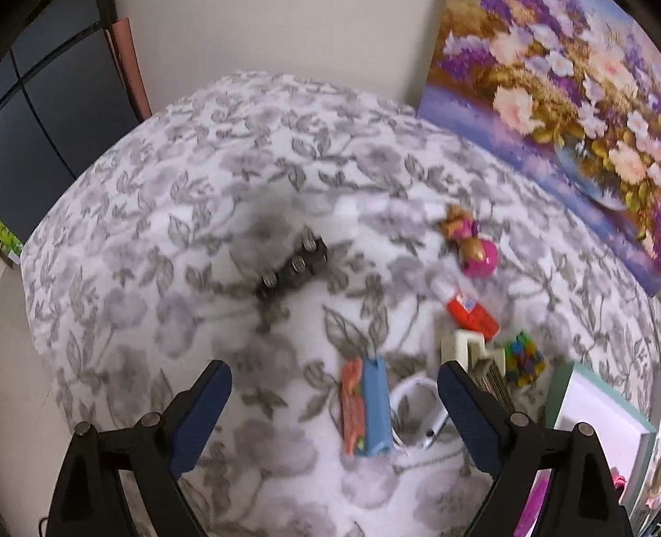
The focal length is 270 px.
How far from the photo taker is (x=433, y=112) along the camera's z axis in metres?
0.375

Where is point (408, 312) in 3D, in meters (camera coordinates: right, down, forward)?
(0.067, 0.037, 0.225)

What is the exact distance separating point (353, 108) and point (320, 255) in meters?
0.318

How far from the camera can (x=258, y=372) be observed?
19.8 cm

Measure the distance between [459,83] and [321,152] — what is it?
25.3cm

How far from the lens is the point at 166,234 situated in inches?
10.42

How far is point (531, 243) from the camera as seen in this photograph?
0.838 feet

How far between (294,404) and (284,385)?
0.017 metres

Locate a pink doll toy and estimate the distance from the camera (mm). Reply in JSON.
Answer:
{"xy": [468, 241], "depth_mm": 225}

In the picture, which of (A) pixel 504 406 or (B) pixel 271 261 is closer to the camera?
(A) pixel 504 406

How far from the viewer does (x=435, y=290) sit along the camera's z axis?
229mm

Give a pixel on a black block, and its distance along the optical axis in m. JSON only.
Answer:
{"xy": [292, 267], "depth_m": 0.211}

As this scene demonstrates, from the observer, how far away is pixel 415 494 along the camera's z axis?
0.147 metres

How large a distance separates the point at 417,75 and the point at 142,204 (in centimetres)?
49.7

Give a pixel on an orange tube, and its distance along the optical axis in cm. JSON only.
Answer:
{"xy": [466, 310], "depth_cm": 20.6}

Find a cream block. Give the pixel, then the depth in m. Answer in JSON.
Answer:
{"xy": [462, 347], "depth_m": 0.178}

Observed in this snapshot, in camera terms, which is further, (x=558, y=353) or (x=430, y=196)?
(x=430, y=196)

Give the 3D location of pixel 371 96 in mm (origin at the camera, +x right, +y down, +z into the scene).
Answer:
(76, -324, 429)

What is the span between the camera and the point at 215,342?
20.8 centimetres

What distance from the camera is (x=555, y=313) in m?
0.219

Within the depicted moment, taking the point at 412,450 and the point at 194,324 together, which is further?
the point at 194,324

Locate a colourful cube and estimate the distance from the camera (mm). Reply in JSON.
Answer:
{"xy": [523, 358], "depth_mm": 171}

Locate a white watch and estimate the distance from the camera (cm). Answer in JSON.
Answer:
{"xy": [415, 409], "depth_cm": 18.4}
